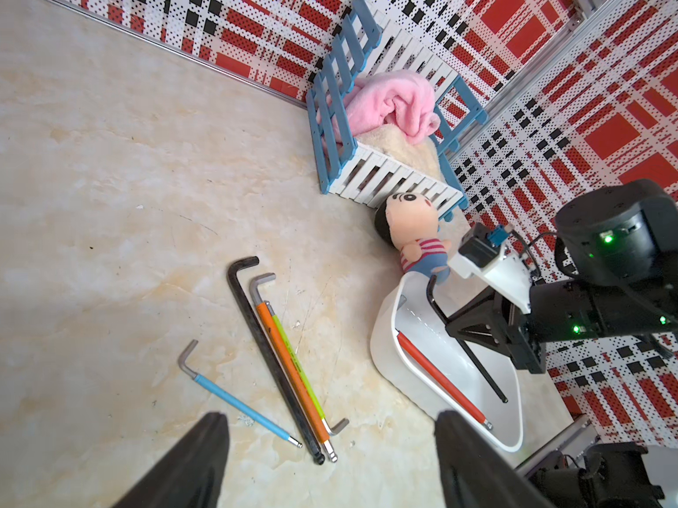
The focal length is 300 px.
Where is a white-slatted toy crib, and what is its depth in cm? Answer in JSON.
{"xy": [375, 171], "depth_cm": 53.0}
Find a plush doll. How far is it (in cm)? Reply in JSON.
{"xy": [405, 217], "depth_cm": 50.4}
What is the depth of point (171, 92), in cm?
46.0
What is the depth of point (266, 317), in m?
0.348
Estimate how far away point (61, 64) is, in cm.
37.5
